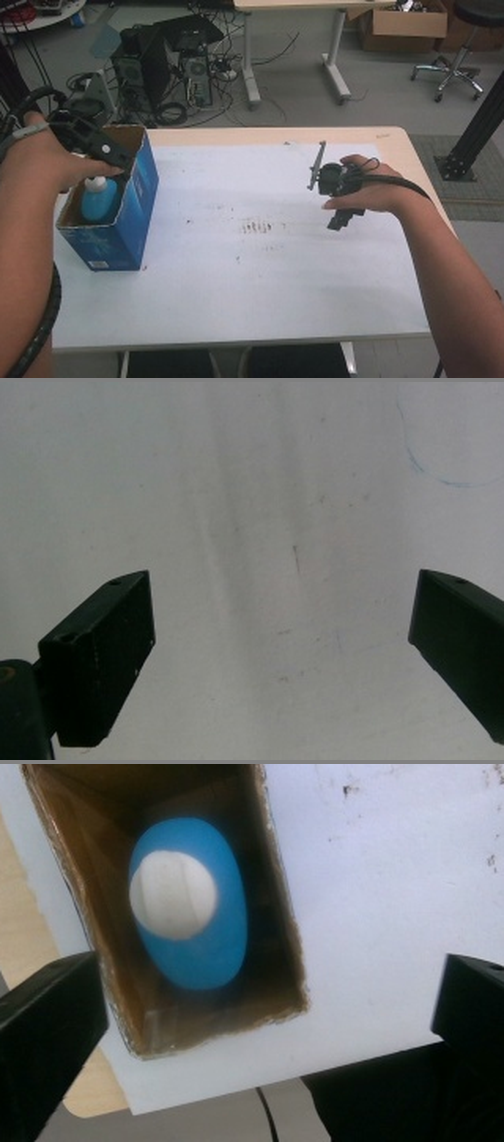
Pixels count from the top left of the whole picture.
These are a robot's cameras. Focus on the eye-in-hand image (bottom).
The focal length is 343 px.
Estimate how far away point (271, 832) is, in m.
0.149
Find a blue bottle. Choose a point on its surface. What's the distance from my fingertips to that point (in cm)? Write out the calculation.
Where the fingertips would meet: pixel (263, 976), depth ≈ 11.4 cm
Blue bottle: pixel (191, 906), depth ≈ 12.4 cm
Ahead = object depth - fingertip depth = 12.4 - 11.4 = 1.0 cm
Right of the fingertips ≈ -2.5 cm
Down from the fingertips ≈ -2.4 cm
Total distance = √(ahead² + right² + down²) = √(1.0² + (-2.5)² + (-2.4)²) = 3.6 cm
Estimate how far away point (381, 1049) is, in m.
0.346
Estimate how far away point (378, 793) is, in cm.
29.4
